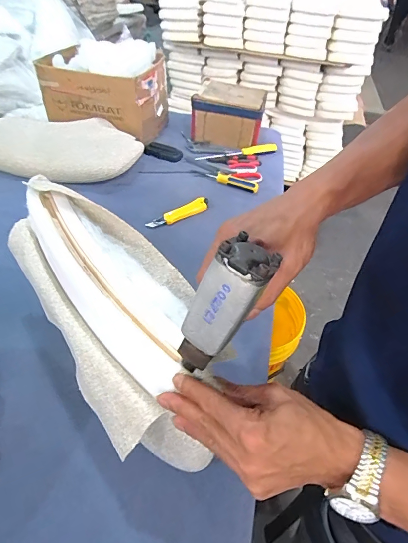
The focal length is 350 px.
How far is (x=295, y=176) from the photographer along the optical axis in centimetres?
232.2

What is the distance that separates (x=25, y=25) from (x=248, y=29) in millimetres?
1025

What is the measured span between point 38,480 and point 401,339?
437 millimetres

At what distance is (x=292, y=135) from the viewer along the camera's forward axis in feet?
6.988

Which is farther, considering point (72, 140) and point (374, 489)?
point (72, 140)

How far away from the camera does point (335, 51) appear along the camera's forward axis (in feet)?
5.671

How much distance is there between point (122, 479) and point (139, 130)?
91.3cm

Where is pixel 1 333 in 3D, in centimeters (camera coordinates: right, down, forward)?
(-32.4, 10.1, 57.1)

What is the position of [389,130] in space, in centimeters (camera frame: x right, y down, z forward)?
(18.0, -13.6, 33.8)

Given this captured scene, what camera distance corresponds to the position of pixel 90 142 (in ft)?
3.092

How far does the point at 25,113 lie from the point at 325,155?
1.670m

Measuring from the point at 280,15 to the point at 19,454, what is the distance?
204.3 centimetres

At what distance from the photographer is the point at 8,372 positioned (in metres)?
0.520

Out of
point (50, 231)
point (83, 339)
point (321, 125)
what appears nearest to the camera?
point (83, 339)

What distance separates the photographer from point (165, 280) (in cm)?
41.6

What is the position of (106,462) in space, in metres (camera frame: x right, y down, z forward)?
(-0.124, 0.245, 0.445)

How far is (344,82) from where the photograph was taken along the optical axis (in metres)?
1.837

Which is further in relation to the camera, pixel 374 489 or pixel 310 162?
pixel 310 162

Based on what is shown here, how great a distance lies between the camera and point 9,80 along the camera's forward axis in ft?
4.887

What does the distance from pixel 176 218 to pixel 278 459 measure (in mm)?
638

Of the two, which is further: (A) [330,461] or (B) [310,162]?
(B) [310,162]

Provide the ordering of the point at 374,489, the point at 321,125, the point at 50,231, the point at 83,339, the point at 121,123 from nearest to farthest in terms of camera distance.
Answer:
the point at 374,489, the point at 83,339, the point at 50,231, the point at 121,123, the point at 321,125

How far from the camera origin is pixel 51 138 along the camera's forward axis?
94.5 centimetres
